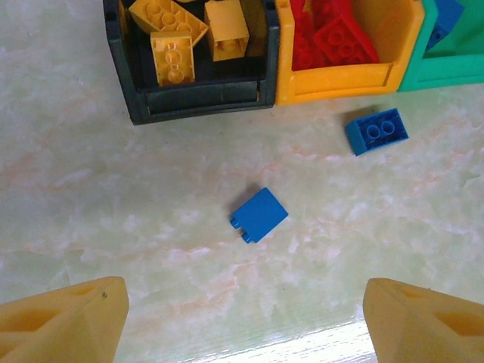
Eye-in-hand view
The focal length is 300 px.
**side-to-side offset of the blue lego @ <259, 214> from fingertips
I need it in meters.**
right by 0.011

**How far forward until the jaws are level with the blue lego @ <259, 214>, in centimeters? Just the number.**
13.8

